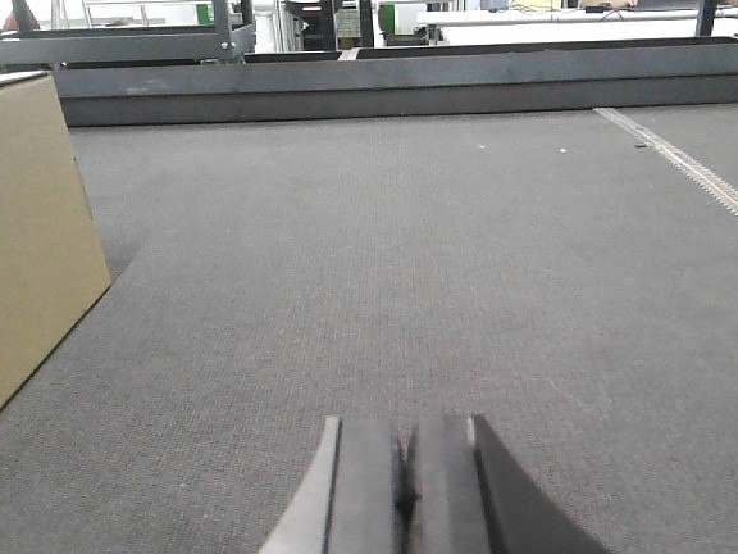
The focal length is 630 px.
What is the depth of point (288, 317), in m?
0.43
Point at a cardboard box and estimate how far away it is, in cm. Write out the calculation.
Pixel: (33, 245)
Edge pixels: (49, 75), (49, 354)
Size in the image = 354 − 75 = 279 px
True size ≈ 17.9 cm
Depth = focal length × true size ÷ size in the image = 630 × 17.9 ÷ 279 = 40.4 cm
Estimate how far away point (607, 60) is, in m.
0.91
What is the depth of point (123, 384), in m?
0.37
